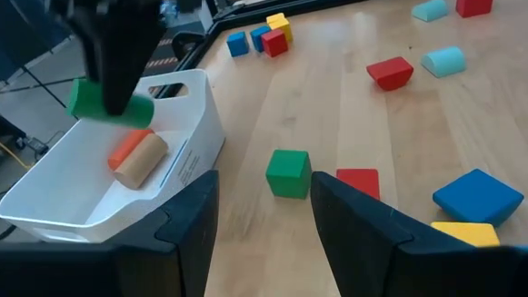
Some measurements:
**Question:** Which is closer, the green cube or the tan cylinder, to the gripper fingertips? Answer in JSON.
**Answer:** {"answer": "green cube"}

